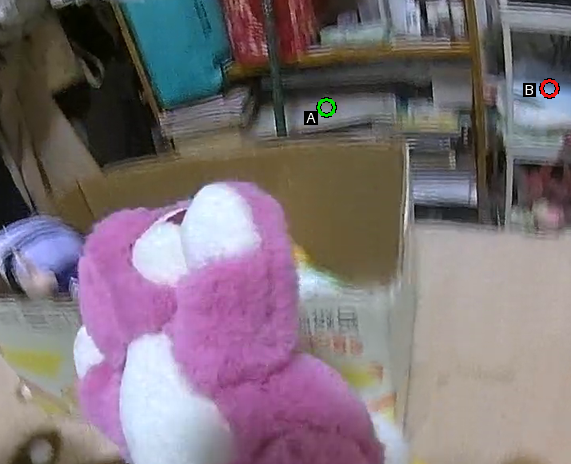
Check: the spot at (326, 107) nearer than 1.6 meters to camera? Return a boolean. true
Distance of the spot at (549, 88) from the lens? The camera is separated from the spot at (549, 88) by 0.763 meters.
